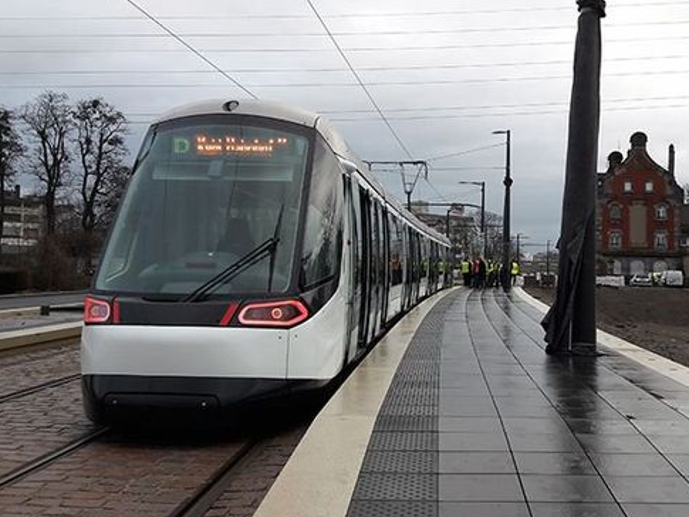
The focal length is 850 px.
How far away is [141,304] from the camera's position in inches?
294

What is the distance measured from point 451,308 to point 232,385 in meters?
17.7

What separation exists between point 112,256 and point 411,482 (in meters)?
3.96

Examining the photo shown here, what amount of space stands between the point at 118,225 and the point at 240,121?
1.58 meters

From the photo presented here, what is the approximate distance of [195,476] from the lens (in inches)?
256

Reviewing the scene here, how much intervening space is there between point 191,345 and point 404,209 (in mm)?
14373

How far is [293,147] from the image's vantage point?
849 cm

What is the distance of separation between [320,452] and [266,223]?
102 inches

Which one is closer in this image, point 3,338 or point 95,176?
point 3,338

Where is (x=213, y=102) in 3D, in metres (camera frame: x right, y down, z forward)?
(-1.34, -1.60, 8.74)

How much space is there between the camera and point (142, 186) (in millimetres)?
8368

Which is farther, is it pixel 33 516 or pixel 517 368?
pixel 517 368

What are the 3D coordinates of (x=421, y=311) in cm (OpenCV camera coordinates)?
(211, 146, 2321)

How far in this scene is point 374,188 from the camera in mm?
13701

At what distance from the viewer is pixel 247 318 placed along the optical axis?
742 cm

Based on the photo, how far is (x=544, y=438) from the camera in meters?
6.68

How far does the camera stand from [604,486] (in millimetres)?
5359

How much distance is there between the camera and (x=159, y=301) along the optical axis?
7.50 m

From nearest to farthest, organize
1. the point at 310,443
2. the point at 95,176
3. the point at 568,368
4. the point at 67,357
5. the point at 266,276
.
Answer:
1. the point at 310,443
2. the point at 266,276
3. the point at 568,368
4. the point at 67,357
5. the point at 95,176

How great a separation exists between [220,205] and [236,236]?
0.40 m

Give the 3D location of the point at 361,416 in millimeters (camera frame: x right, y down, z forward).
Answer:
(150, 1390, 7441)

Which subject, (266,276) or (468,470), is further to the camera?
(266,276)

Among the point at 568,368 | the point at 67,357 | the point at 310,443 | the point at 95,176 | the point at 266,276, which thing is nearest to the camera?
the point at 310,443
